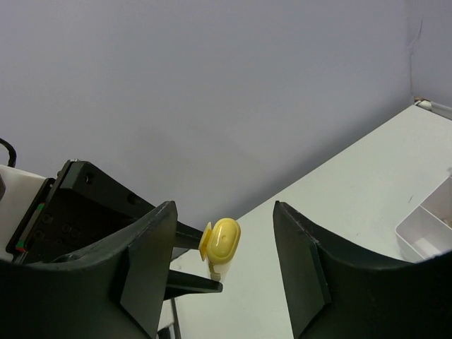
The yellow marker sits 0.025 meters from the gripper's fingertips.
